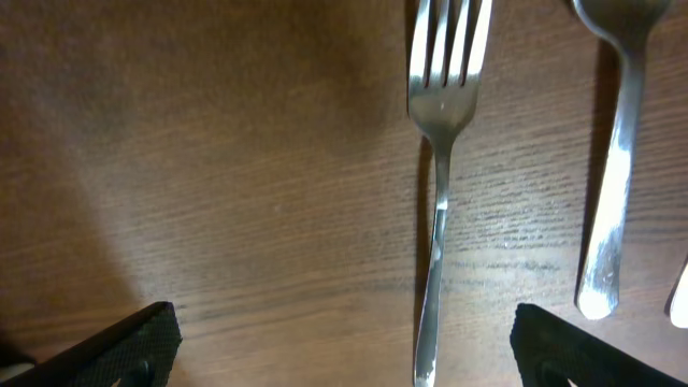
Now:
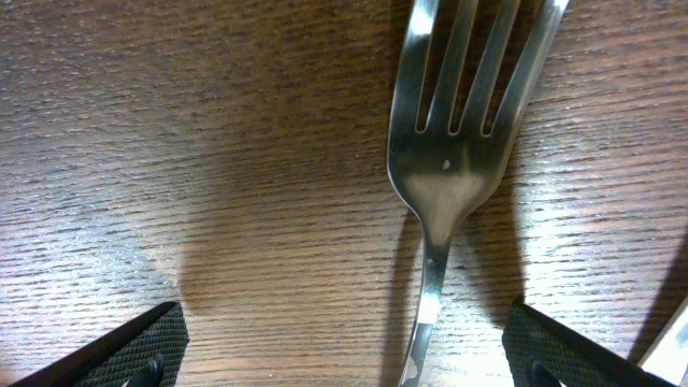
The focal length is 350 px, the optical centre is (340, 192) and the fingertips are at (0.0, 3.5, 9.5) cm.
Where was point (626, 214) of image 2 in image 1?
[553, 129]
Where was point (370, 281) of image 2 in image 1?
[403, 194]
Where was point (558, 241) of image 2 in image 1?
[517, 152]
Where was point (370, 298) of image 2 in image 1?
[404, 208]
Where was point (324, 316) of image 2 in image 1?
[375, 226]
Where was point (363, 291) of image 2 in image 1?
[400, 203]
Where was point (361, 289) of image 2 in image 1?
[398, 201]
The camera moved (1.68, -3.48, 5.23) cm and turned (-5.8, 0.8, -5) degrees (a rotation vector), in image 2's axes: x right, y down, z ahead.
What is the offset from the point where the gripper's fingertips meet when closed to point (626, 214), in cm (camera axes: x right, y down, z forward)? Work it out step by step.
Match in image 1: (553, 129)
Lens distortion: small
Corrected for the turn = (553, 129) rotated by (5.8, -0.8, 5) degrees = (557, 111)
Disparity in y = 111 - 214 = -103 px
Pixels from centre = 111 - 192 = -81 px
Depth = (focal length * move down - pixels from centre * move ahead) / disparity = (350 * (-3.48) - (-81) * 5.23) / (-103) = (-1218 - (-423.63)) / (-103) = -794.37 / (-103) = 7.7 cm
Right of the camera = (x - centre x) * depth / focal length = (626 - 340) * 7.7 / 350 = 6.3 cm
Down from the camera = (y - centre y) * depth / focal length = (214 - 192) * 7.7 / 350 = 0.5 cm
Offset = (right, down, depth) - fingertips = (6.3, 0.5, 7.7) - (0.0, 3.5, 9.5) = (6.3, -3.0, -1.8) cm
Between the fingers? no
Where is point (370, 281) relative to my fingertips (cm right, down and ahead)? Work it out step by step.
Match in image 1: (403, 194)
Lens distortion: small
Corrected for the turn = (403, 194) rotated by (5.8, -0.8, 5) degrees = (399, 164)
Disparity in y = 164 - 281 = -117 px
Pixels from centre = 164 - 192 = -28 px
Depth = (focal length * move down - pixels from centre * move ahead) / disparity = (350 * (-3.48) - (-28) * 5.23) / (-117) = (-1218 - (-146.44)) / (-117) = -1071.56 / (-117) = 9.2 cm
Right of the camera = (x - centre x) * depth / focal length = (370 - 340) * 9.2 / 350 = 0.8 cm
Down from the camera = (y - centre y) * depth / focal length = (281 - 192) * 9.2 / 350 = 2.3 cm
Offset = (right, down, depth) - fingertips = (0.8, 2.3, 9.2) - (0.0, 3.5, 9.5) = (0.8, -1.2, -0.3) cm
Between the fingers? maybe
